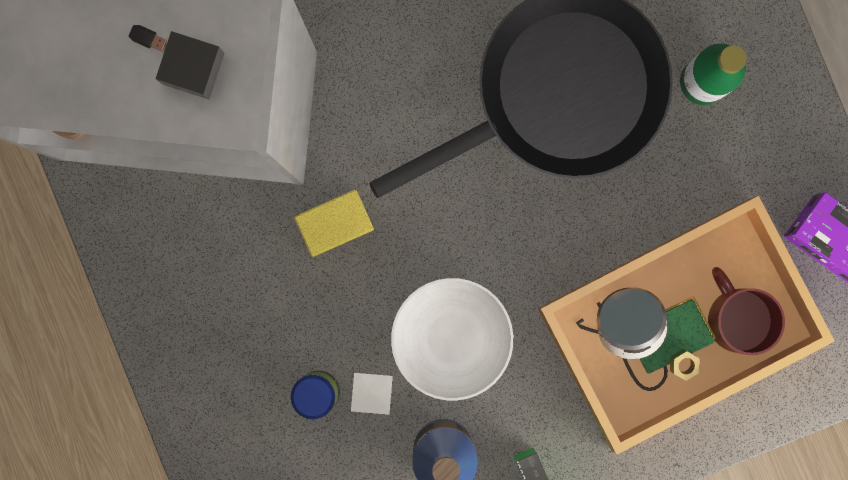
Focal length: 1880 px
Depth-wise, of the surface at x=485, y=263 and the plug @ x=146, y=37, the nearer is the plug @ x=146, y=37.
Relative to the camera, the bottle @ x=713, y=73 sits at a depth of two hundred twenty centimetres.
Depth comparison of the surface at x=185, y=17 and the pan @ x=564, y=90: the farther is the pan @ x=564, y=90.
